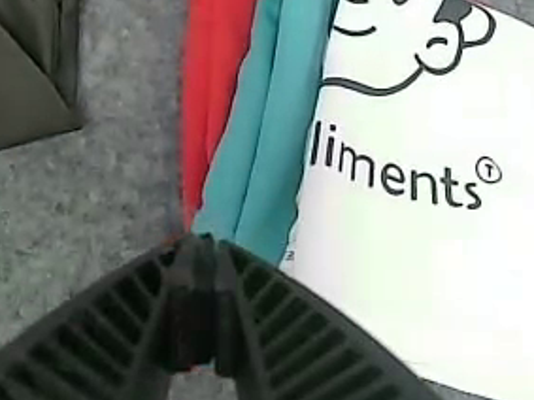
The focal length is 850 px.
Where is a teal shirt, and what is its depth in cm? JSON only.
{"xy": [248, 202], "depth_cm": 31.9}
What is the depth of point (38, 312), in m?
0.31
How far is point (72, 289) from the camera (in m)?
0.32
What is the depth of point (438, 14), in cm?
36.5
